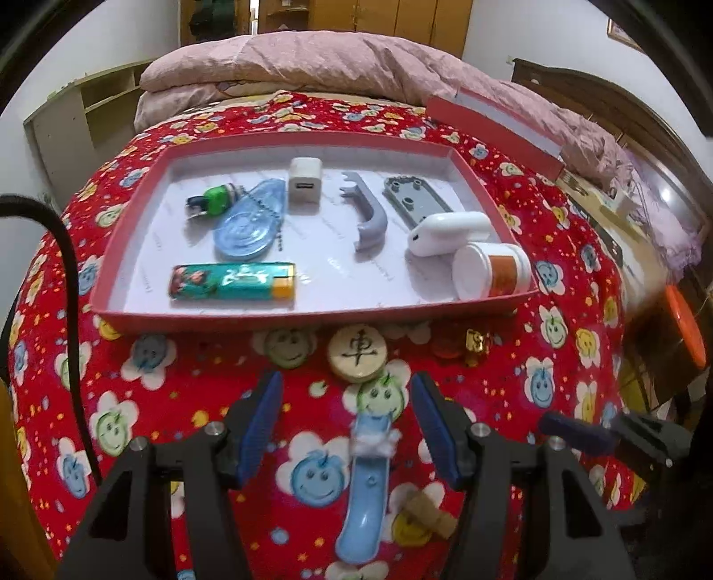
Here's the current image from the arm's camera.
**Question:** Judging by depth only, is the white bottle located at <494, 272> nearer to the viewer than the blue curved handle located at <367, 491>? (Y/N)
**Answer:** N.

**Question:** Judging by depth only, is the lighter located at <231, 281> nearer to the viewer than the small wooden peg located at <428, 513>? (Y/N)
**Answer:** N.

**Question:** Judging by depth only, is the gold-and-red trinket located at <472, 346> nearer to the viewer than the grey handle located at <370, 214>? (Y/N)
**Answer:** Y.

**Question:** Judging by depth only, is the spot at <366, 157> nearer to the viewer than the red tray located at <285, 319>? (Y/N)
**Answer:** N.

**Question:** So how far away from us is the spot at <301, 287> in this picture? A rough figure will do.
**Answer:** I'd say 16cm.

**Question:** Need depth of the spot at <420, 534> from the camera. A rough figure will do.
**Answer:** Around 10cm.

